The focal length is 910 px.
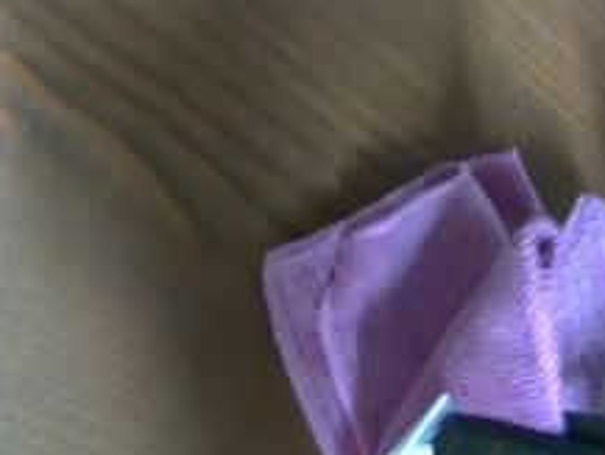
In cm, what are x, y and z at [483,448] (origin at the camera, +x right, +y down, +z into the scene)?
(4.8, 5.8, 24.1)

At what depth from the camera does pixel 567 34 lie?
1.171 ft

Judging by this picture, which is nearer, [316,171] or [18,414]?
[18,414]

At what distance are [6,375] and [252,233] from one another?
3.41 inches

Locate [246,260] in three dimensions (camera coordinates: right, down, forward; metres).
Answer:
(-0.018, 0.010, 0.301)

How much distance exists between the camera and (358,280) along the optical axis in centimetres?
27.6

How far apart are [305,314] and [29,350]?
82 mm

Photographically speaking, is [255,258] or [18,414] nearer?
[18,414]

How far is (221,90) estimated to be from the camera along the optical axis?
29.6 centimetres

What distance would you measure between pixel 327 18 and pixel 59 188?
0.11 meters

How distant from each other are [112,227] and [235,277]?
4.4cm

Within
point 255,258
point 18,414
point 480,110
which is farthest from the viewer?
point 480,110

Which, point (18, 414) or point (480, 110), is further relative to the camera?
point (480, 110)

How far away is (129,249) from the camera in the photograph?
0.28 metres

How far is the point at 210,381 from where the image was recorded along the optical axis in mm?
297

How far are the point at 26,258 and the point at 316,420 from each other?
99 millimetres

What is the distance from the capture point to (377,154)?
0.32 m

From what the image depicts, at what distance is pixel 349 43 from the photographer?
0.32 meters

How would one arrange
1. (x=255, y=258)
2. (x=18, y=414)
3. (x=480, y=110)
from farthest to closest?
(x=480, y=110) > (x=255, y=258) > (x=18, y=414)

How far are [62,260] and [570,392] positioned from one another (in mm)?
152

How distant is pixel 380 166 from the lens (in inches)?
12.66

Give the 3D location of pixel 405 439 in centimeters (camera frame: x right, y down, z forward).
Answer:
(3.0, 6.1, 26.5)

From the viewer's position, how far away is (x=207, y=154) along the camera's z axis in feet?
0.96
